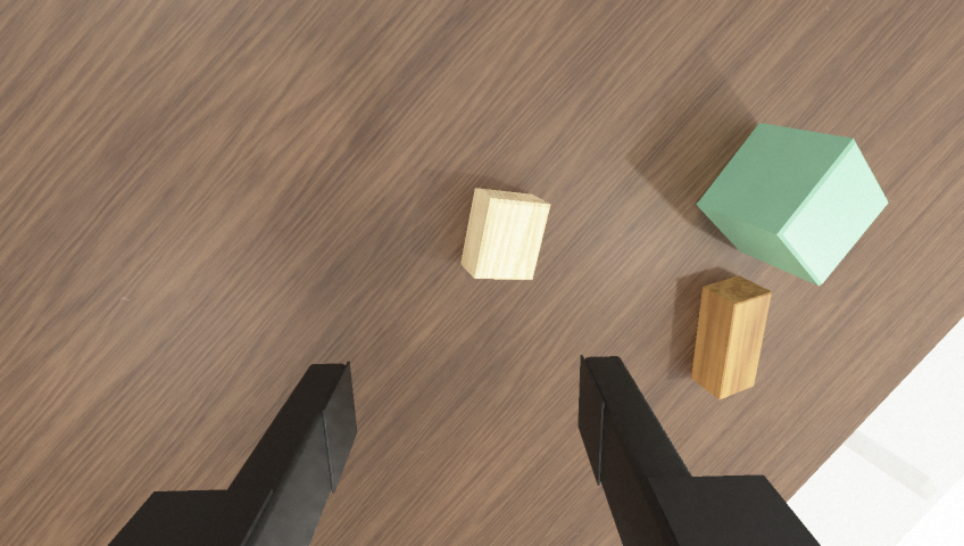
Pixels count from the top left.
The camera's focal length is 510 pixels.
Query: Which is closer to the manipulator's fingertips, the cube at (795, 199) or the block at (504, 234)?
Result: The block sits closer.
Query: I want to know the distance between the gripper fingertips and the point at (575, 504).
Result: The point at (575, 504) is 254 mm away.
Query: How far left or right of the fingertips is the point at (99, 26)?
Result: Just about 114 mm left.
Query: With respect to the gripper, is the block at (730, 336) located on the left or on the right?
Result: Right, judging by the image.
